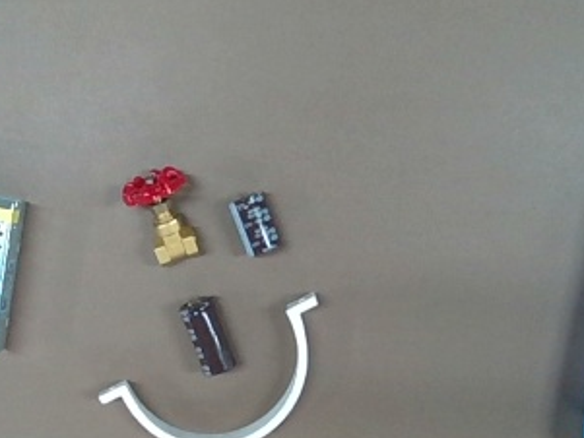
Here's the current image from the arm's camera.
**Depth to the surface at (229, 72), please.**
62.0 centimetres

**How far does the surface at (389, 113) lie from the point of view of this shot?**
63.0 centimetres

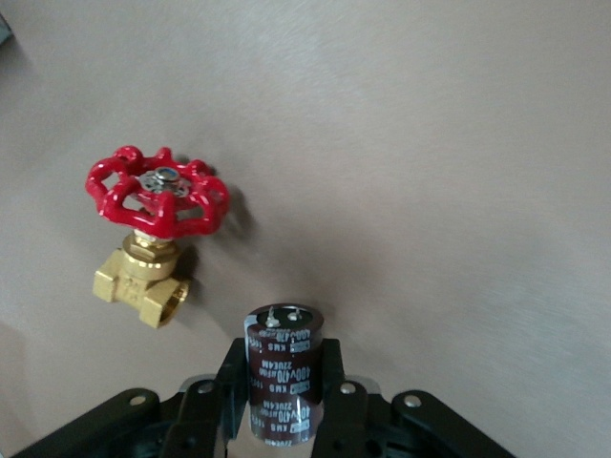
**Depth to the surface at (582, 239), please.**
14.6 centimetres

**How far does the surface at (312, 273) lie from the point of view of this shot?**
16.7 centimetres

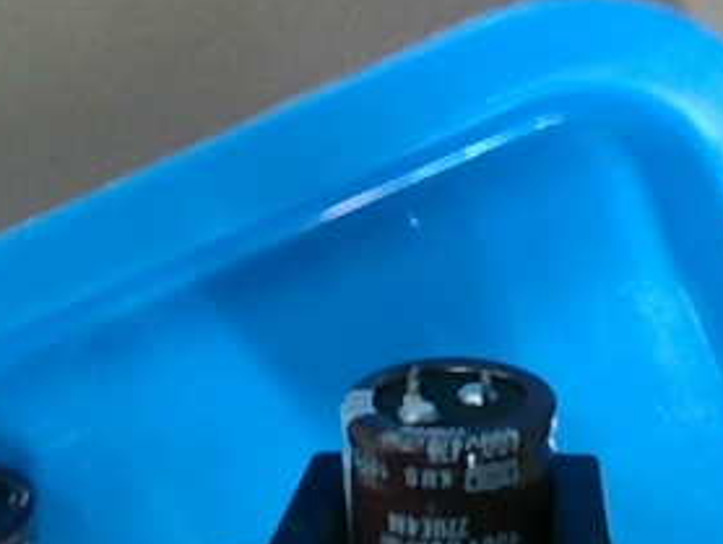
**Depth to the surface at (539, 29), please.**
14.0 centimetres

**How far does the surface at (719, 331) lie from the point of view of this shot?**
18.1 centimetres

